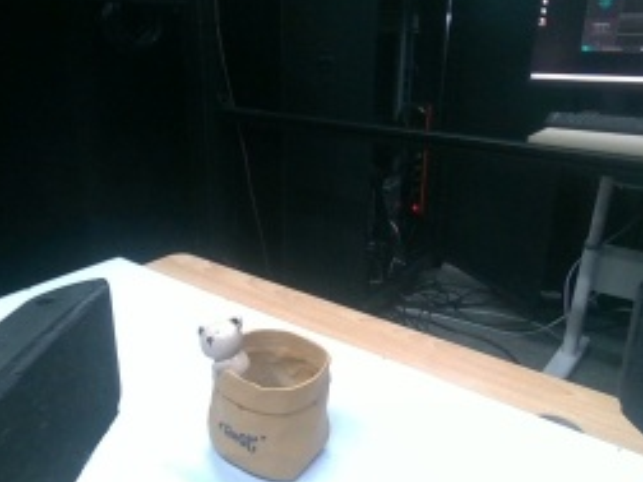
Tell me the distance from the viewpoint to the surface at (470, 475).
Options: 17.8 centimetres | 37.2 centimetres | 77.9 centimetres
37.2 centimetres
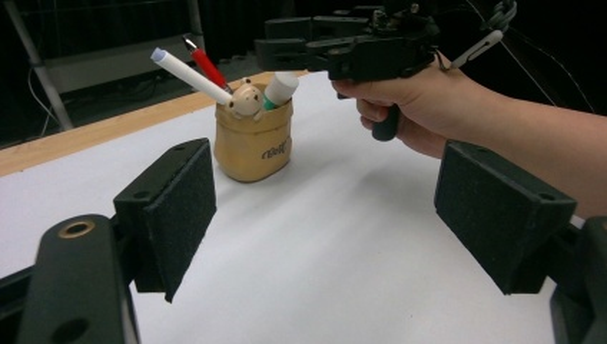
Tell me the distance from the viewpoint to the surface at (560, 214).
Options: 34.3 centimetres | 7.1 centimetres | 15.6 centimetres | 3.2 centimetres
7.1 centimetres
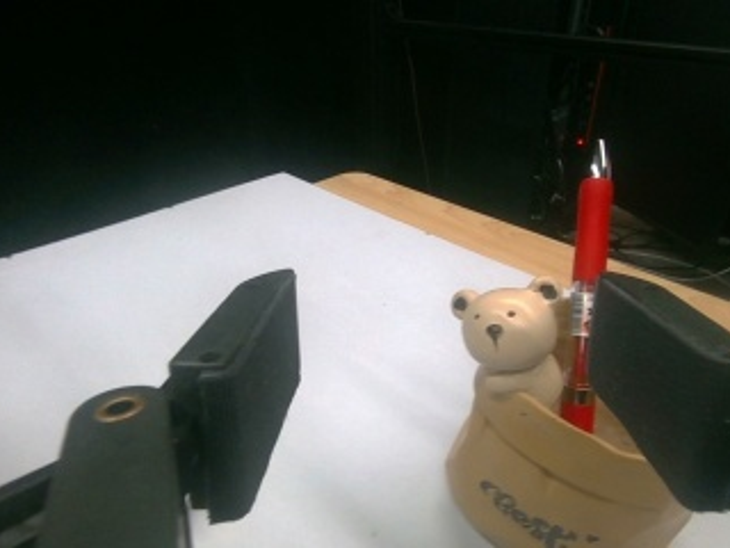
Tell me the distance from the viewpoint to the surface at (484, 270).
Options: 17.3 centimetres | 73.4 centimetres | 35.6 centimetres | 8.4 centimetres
35.6 centimetres
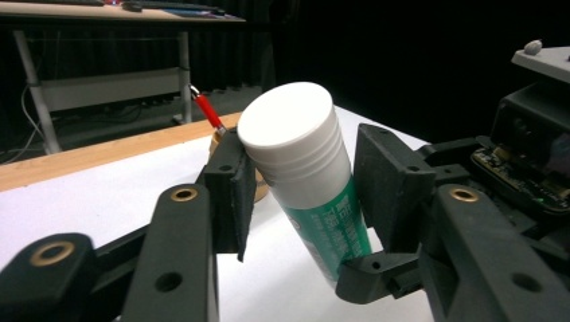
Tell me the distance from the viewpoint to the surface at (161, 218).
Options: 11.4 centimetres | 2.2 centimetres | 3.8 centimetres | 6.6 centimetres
6.6 centimetres
